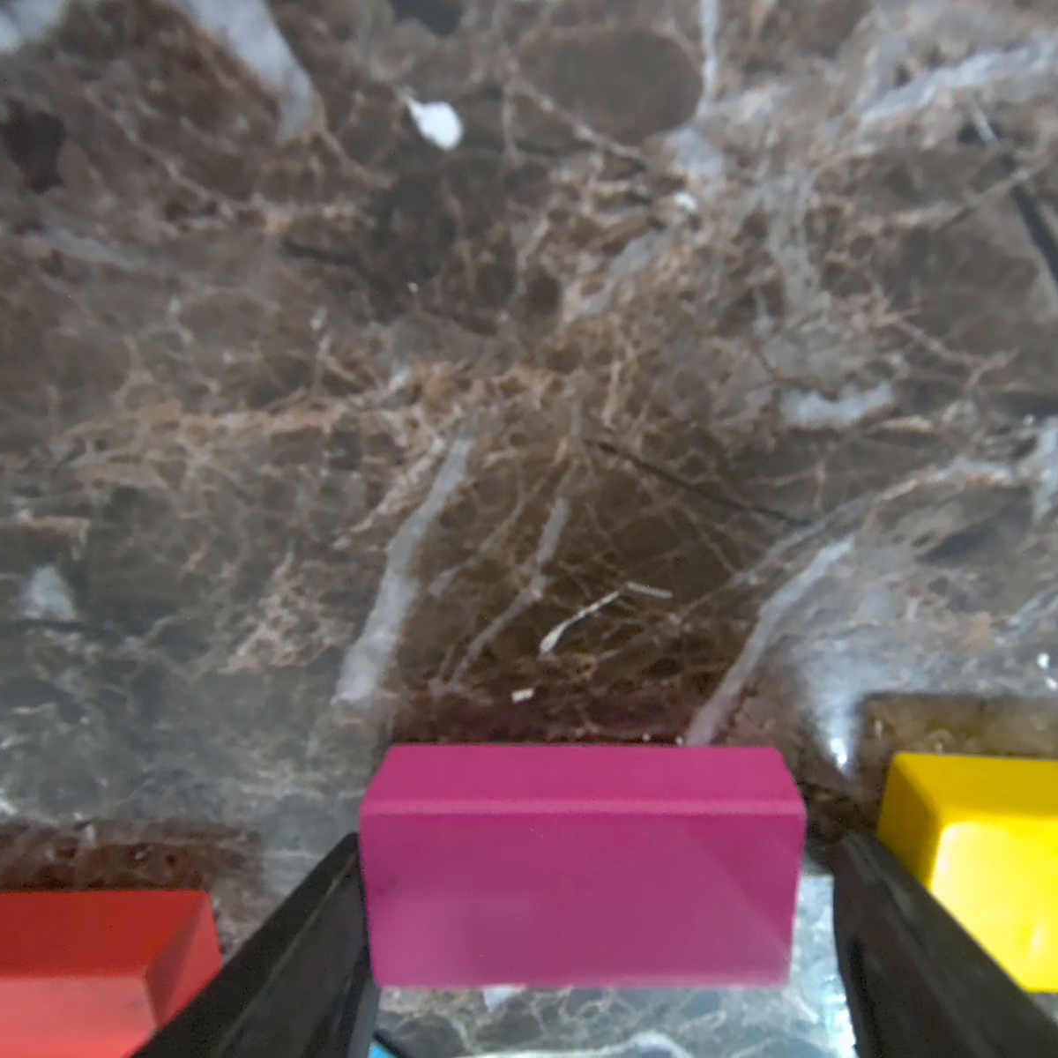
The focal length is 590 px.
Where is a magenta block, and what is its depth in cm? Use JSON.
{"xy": [552, 865], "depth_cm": 7.9}
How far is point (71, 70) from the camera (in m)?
0.071
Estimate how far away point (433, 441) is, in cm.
8.2
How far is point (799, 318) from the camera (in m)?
0.079
